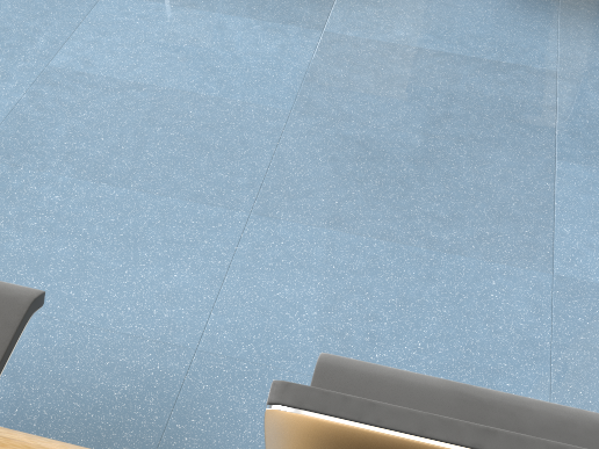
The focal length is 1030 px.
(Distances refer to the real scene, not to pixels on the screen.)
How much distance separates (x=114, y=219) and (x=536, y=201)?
42.7 inches

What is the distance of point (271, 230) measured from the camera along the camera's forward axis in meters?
2.51

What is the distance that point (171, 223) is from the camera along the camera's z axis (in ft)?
8.17

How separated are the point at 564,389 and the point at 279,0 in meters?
1.78

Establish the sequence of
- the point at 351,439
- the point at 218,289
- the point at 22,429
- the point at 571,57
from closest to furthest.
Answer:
the point at 351,439, the point at 22,429, the point at 218,289, the point at 571,57

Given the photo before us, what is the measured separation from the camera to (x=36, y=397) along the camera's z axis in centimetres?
203

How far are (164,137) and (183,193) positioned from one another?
0.25m

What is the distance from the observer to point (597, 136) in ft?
9.74

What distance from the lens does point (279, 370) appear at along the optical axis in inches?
84.6

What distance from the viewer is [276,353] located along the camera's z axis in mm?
2187

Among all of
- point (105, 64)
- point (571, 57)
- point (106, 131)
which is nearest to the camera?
point (106, 131)

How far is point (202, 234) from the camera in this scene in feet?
8.10

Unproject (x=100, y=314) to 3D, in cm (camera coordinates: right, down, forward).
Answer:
(-43, 20, 222)

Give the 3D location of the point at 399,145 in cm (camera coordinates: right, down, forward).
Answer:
(27, -22, 284)

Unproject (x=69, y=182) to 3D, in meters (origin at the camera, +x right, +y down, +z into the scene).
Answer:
(-0.58, -0.11, 2.58)

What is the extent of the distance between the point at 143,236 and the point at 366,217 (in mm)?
558

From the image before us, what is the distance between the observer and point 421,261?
2.47 m

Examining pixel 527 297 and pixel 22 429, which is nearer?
pixel 22 429

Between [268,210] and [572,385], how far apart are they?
0.83 meters

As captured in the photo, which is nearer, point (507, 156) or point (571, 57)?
point (507, 156)

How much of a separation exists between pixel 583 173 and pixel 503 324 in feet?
2.24

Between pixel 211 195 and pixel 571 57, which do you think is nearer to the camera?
pixel 211 195

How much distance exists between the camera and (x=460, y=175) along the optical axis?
2758 millimetres
